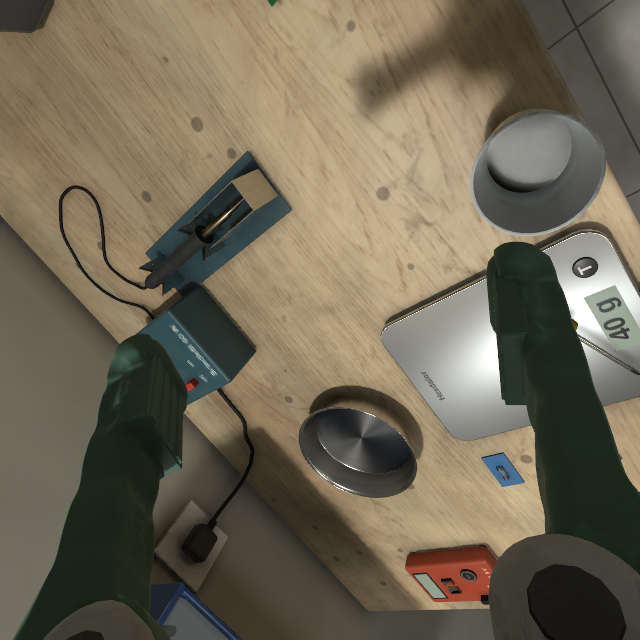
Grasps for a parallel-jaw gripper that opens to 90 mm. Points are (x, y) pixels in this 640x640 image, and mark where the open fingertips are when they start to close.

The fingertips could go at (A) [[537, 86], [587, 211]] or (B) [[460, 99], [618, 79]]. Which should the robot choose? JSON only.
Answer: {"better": "A", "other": "slips"}

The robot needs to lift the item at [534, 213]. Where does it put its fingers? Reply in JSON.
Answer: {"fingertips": [[465, 192], [609, 138]]}

